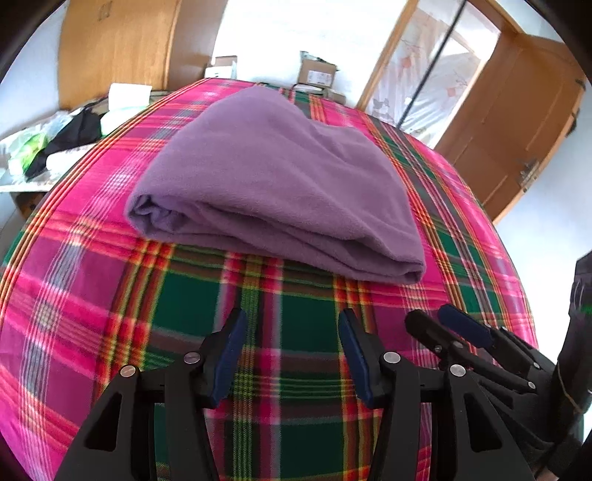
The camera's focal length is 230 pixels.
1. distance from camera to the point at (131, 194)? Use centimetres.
I'd say 10.4 centimetres.
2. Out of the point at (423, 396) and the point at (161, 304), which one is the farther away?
The more distant is the point at (161, 304).
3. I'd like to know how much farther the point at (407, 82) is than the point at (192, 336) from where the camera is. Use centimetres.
The point at (407, 82) is farther by 107.3 centimetres.
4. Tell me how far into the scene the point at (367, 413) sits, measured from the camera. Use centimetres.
Roughly 11.1 centimetres from the viewpoint.
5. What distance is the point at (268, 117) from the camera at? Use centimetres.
16.2 centimetres, roughly.
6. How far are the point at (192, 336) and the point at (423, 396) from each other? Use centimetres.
Roughly 11.7 centimetres in a straight line.
